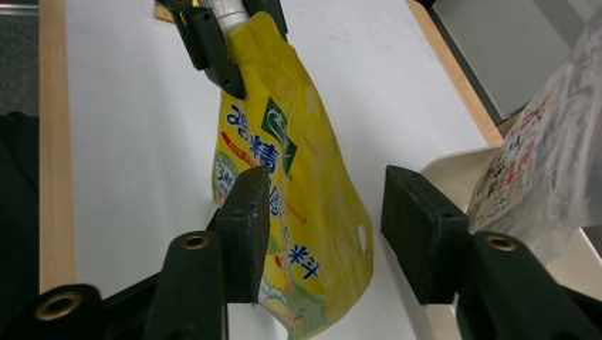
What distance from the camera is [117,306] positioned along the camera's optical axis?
0.204ft

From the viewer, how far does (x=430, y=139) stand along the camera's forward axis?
40.9 cm

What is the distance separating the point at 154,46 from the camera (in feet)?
1.13

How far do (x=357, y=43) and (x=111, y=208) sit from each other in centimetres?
38.1

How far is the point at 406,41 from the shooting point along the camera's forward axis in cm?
49.1

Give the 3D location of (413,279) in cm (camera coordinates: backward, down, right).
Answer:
(-8.2, 2.9, 3.0)

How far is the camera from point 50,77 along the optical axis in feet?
0.98

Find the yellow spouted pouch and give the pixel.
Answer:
(284, 176)

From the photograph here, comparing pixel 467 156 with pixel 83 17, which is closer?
pixel 467 156

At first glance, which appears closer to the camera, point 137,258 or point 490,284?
point 490,284

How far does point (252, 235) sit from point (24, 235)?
1.088ft

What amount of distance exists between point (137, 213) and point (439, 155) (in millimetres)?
355

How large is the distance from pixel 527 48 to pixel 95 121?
5.158 ft

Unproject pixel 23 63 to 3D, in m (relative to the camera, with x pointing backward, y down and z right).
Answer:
(-0.945, -0.333, -0.853)

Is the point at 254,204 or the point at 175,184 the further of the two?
the point at 175,184

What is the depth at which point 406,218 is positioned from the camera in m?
0.09

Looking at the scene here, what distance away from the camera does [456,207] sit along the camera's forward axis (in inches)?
2.96

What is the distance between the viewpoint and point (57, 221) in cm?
24.9
